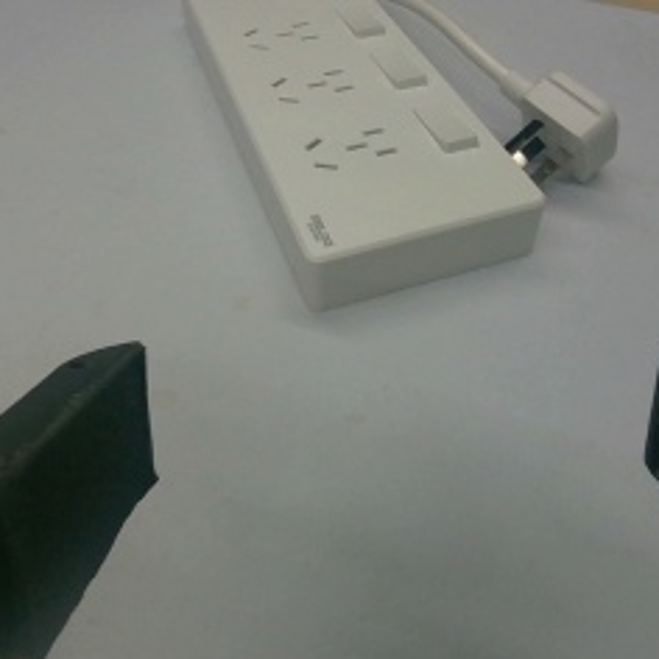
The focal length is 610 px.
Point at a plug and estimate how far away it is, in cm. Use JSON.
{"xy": [562, 146], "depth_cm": 23.5}
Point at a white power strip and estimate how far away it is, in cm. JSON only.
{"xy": [403, 202], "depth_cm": 20.3}
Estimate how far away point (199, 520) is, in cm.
16.2
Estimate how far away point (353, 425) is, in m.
0.180
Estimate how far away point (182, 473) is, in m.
0.170
